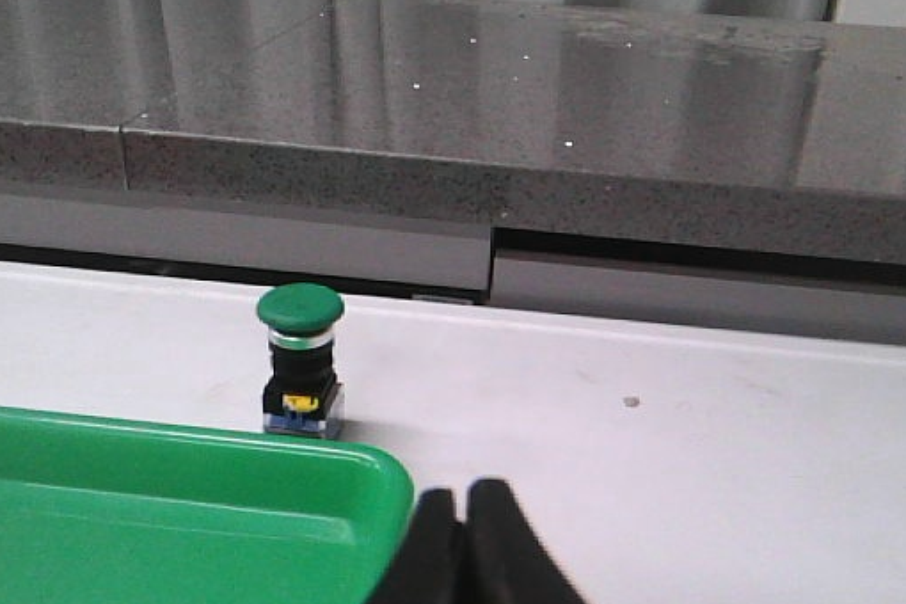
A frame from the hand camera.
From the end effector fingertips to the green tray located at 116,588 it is 264 mm.
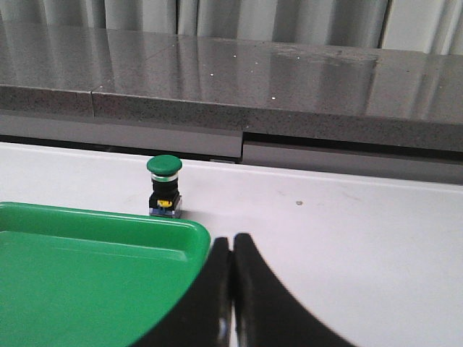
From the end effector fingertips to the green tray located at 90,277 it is 265 mm.
